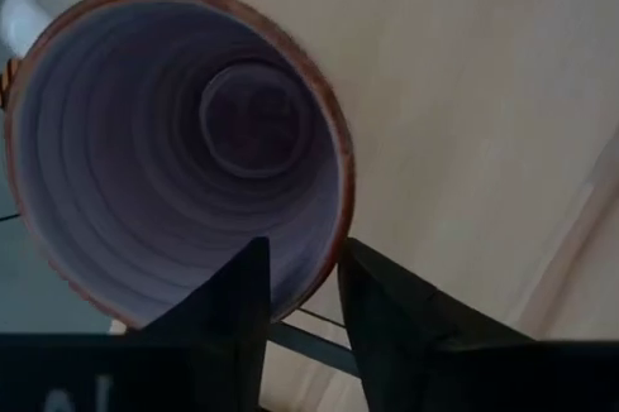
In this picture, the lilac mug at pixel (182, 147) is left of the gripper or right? left
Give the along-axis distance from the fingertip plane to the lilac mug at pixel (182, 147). 6 centimeters
